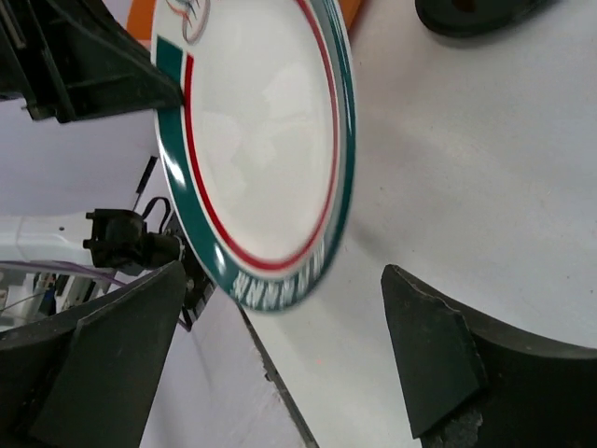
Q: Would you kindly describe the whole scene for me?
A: A white plate with a dark green rim and a red ring is tilted in the air above a pale tabletop, with black gripper parts at its upper left edge. Two dark gripper fingers reach in from the bottom of the photo. Part of a white and black robot arm and some cables can be seen on the left, and a bit of something orange shows behind the plate.
Q: Work out how far the spot at x=521, y=221 is from the camera's viewpoint. (in meters)
A: About 0.253 meters
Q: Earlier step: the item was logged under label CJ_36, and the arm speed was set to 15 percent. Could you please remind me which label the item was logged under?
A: Label CJ_36
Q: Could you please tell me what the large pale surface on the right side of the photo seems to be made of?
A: It has a smooth, plain, light grey finish, but its exact material can't be told for sure from this photo.
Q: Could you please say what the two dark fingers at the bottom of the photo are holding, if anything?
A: They don't appear to be holding anything, as the space between their tips looks open.
